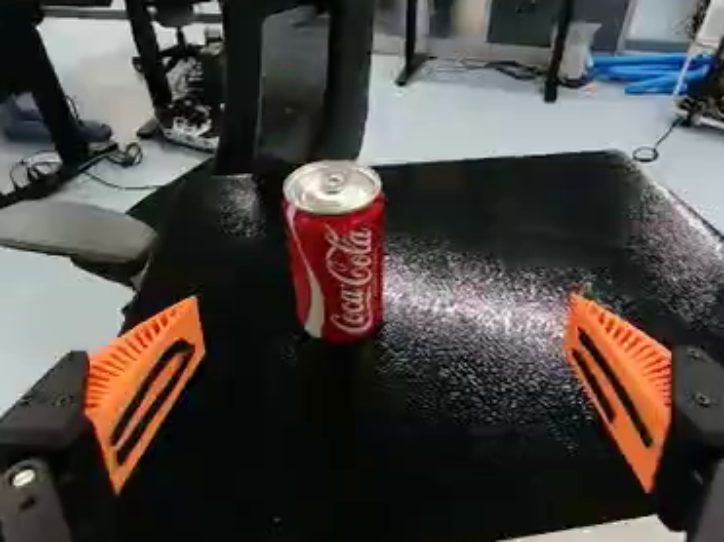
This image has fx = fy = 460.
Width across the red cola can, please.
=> About 2.2 inches.
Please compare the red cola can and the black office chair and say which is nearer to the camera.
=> The red cola can.
